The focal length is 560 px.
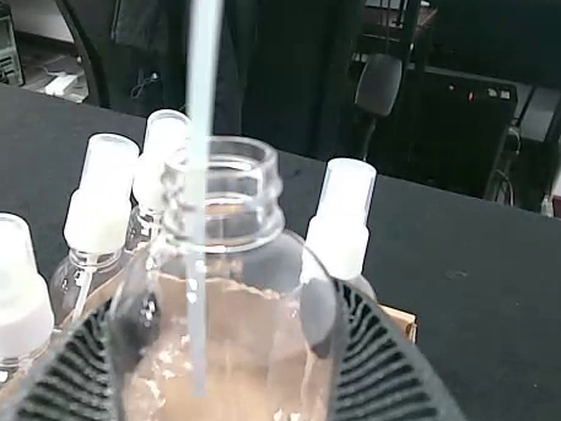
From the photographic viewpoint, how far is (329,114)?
2.389ft

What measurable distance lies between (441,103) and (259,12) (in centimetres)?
114.9

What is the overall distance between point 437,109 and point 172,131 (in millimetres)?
1592

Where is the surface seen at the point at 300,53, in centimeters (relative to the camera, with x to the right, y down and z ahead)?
(2.4, -19.3, 67.9)

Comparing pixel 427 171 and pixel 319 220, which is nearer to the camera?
pixel 319 220

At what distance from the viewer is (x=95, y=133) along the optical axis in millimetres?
489

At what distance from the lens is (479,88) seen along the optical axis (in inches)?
64.30

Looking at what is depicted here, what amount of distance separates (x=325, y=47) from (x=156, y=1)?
0.206 meters

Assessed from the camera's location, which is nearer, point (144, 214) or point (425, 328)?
point (144, 214)

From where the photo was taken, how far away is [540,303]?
13.60 inches

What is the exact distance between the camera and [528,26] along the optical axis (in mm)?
1612

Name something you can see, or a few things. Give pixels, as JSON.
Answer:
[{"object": "thin clear tube", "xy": [199, 91]}]

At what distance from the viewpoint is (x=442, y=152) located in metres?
1.753

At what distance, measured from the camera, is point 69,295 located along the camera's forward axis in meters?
0.213

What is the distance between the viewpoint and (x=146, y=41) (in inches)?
25.24

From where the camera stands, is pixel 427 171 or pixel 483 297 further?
pixel 427 171

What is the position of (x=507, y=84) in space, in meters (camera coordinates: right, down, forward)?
(0.674, -0.377, 1.683)

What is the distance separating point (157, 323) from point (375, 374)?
4.1 centimetres
